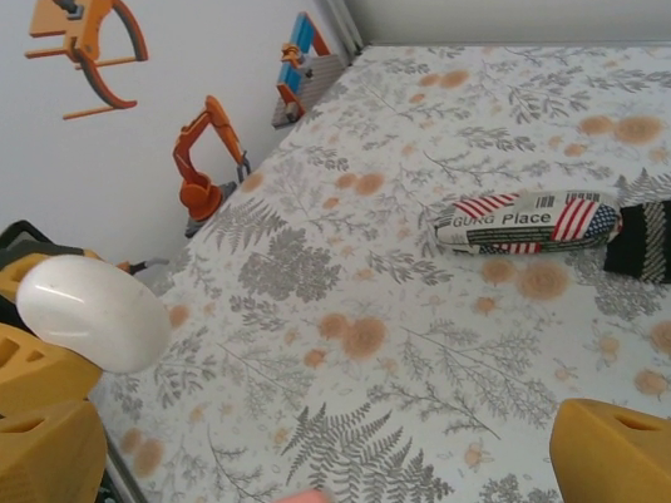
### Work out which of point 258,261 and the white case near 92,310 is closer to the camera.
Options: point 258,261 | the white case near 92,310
the white case near 92,310

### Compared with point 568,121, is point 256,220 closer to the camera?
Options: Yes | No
No

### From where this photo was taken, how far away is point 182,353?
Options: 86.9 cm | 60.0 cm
60.0 cm

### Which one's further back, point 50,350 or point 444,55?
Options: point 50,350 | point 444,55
point 444,55

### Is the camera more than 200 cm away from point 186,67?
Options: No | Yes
No

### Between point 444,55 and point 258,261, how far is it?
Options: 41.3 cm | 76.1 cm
41.3 cm

